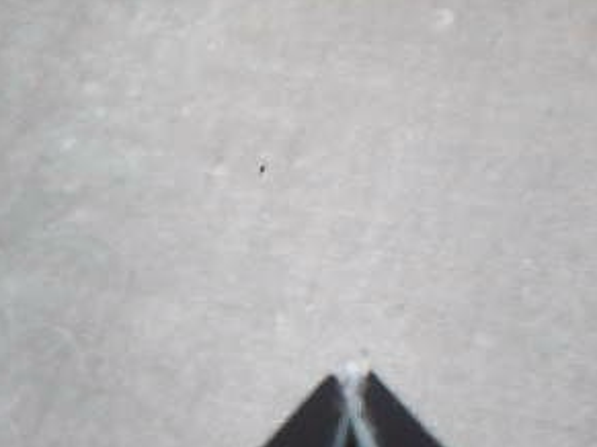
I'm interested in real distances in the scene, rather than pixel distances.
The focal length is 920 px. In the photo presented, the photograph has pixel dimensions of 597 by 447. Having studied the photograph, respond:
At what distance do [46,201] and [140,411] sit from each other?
5.03 inches

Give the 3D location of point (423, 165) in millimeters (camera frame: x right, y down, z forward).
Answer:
(61, -29, 447)

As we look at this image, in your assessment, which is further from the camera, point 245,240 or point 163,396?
point 245,240

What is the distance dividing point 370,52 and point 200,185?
0.376ft

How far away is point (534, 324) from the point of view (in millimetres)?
397

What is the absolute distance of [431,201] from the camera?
436 mm

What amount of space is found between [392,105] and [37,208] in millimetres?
187

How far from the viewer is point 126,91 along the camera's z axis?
504 millimetres

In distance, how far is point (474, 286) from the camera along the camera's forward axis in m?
0.41

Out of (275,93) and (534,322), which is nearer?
(534,322)

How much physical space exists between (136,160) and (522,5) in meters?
0.22

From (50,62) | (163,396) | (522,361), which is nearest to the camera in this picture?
(522,361)

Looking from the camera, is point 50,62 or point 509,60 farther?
point 50,62

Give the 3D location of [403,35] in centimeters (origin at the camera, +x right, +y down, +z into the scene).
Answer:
(5.6, -10.0, 48.7)

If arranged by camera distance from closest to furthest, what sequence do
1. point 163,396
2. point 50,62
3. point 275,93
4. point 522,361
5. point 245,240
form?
point 522,361 < point 163,396 < point 245,240 < point 275,93 < point 50,62

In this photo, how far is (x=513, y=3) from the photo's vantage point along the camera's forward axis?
48.4cm

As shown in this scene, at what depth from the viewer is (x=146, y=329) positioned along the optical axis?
1.422 feet

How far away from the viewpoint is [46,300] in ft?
1.48

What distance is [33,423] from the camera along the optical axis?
1.381 feet

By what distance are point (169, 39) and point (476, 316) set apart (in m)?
0.23

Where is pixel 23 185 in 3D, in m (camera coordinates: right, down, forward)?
(-0.141, -0.020, 0.486)

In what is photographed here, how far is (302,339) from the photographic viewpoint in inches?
16.38

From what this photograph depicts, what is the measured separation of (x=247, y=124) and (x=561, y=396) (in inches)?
8.22
